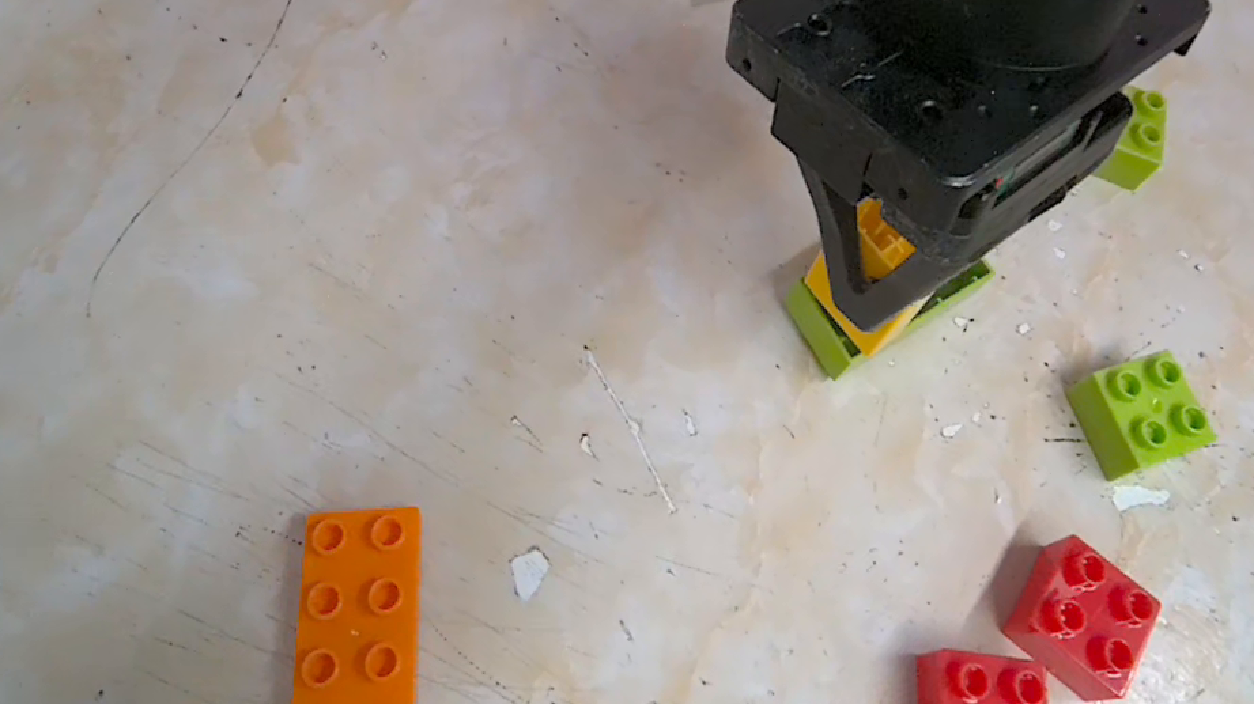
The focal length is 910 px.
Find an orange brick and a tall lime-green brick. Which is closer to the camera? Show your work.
Orange brick: at (363, 548), depth ≈ 25.9 cm
Tall lime-green brick: at (1143, 423), depth ≈ 29.6 cm
Comparison: 25.9 < 29.6
Closer to the camera: orange brick
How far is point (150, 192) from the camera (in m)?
0.307
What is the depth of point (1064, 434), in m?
0.316
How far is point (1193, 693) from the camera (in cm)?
28.4
